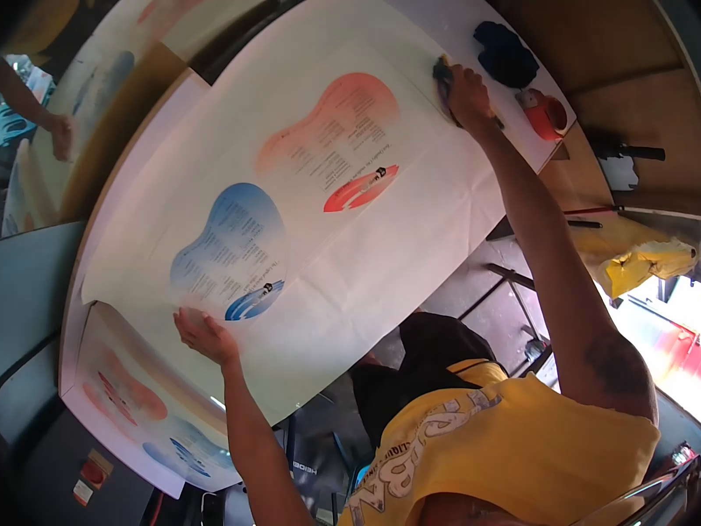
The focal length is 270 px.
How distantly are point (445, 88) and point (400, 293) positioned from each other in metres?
0.434

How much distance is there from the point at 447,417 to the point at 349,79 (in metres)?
0.565

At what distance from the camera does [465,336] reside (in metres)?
0.579

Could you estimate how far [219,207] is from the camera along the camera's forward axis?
469 mm

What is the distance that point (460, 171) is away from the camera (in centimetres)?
48.9

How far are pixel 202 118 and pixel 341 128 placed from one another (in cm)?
26.1

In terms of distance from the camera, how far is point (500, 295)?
55.86 inches

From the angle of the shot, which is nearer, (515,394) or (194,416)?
(515,394)

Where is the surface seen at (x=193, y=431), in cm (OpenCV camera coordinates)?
(-44.1, 47.3, 54.7)

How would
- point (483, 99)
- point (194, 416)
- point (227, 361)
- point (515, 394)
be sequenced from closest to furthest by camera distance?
point (515, 394) < point (483, 99) < point (227, 361) < point (194, 416)

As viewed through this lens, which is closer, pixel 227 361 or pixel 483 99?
pixel 483 99

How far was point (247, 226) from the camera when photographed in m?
0.480

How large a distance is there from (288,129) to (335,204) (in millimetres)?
168

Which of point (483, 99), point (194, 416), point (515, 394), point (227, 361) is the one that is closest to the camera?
point (515, 394)

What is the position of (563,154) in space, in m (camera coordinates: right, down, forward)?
(0.747, -0.377, 0.666)

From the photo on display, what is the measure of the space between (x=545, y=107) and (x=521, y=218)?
336 millimetres

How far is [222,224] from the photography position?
18.74 inches

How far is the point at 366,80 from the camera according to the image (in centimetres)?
43.1

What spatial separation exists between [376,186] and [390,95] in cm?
18.7

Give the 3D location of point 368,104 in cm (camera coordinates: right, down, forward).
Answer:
(3.2, -29.7, 44.3)

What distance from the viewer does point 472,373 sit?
1.632ft

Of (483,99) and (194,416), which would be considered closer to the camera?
(483,99)

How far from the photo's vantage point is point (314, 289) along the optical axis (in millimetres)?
518
